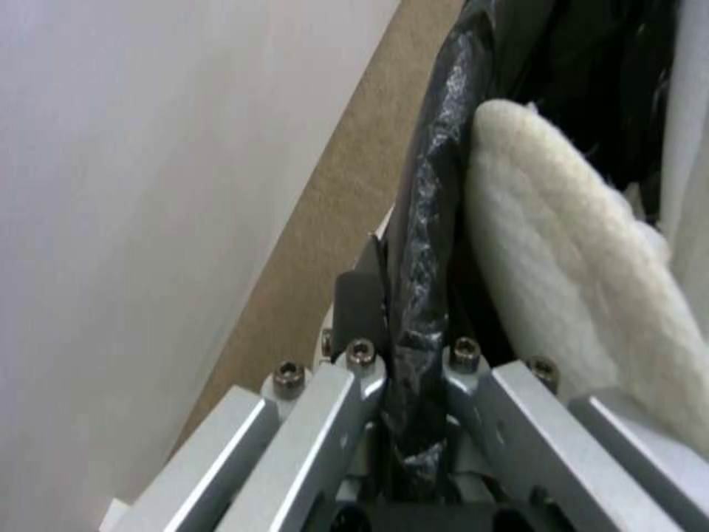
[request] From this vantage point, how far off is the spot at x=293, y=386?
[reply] 0.094 metres.
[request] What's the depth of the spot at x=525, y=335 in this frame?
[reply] 0.113 metres.
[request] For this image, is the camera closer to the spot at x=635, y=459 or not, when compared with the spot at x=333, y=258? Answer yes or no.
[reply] Yes.
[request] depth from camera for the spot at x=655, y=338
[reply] 0.078 metres.
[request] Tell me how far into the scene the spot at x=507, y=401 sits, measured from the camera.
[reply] 0.080 metres.
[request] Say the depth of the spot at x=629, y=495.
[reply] 0.061 metres.
